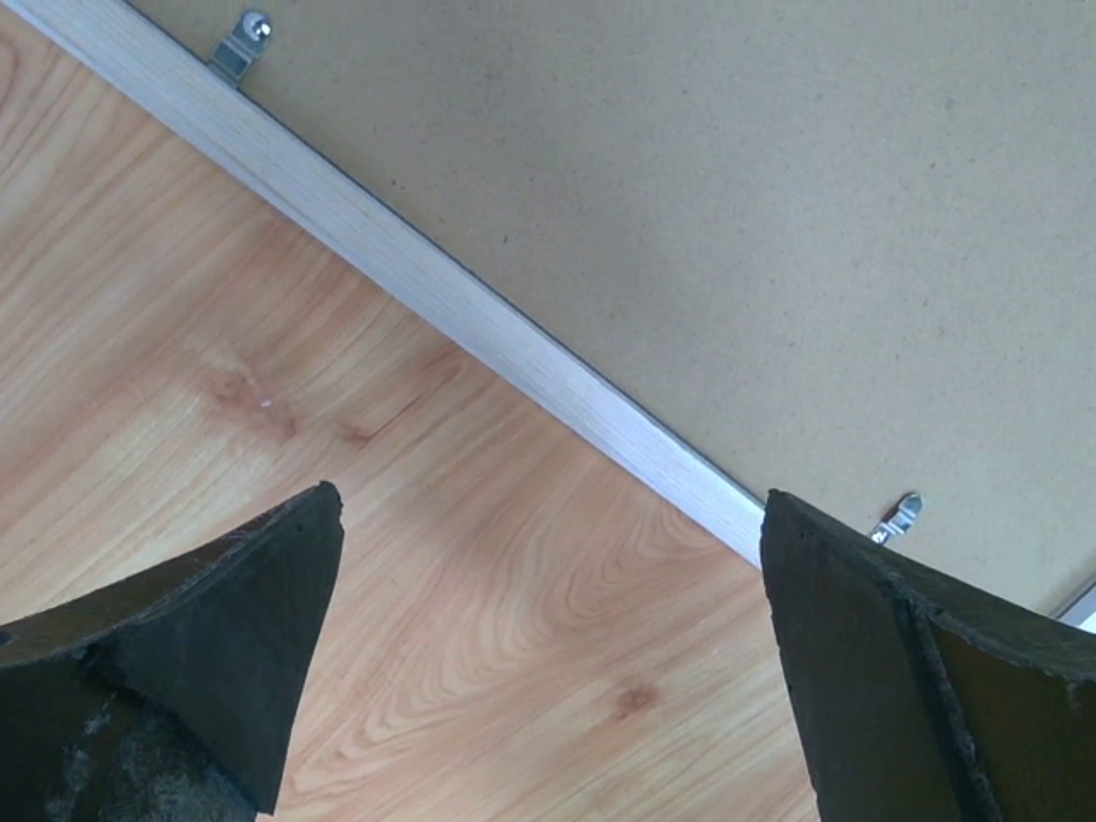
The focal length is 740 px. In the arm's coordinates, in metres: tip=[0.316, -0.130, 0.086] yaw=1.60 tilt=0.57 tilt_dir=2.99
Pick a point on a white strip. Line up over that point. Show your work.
White strip: at (569, 384)
Going straight down, the gripper lands at: (520, 393)
Offset right in the picture ≈ 0.015 m
Offset up in the picture ≈ 0.003 m
Picture right, in the arm's axes = (cos(yaw), sin(yaw)) = (cos(1.60), sin(1.60)) = (-0.029, 1.000)
Picture up, in the arm's axes = (-sin(yaw), cos(yaw)) = (-1.000, -0.029)
Move = offset right × picture right + offset up × picture up = 0.015 × (-0.029, 1.000) + 0.003 × (-1.000, -0.029) = (-0.003, 0.015) m
Target = tip + move = (0.316, -0.130) + (-0.003, 0.015) = (0.313, -0.115) m
Distance to move = √((-0.003)² + 0.015²) = 0.015 m
Lined up before the move (within 0.02 m)? 0.015 < 0.02, so yes
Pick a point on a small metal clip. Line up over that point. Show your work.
Small metal clip: at (240, 47)
Going straight down, the gripper lands at: (520, 393)
Offset right in the picture ≈ -0.068 m
Offset up in the picture ≈ 0.092 m
Picture right, in the arm's axes = (cos(yaw), sin(yaw)) = (cos(1.60), sin(1.60)) = (-0.029, 1.000)
Picture up, in the arm's axes = (-sin(yaw), cos(yaw)) = (-1.000, -0.029)
Move = offset right × picture right + offset up × picture up = -0.068 × (-0.029, 1.000) + 0.092 × (-1.000, -0.029) = (-0.090, -0.071) m
Target = tip + move = (0.316, -0.130) + (-0.090, -0.071) = (0.226, -0.201) m
Distance to move = √((-0.090)² + (-0.071)²) = 0.115 m
Lined up before the move (within 0.02 m)? 0.115 ≥ 0.02, so no
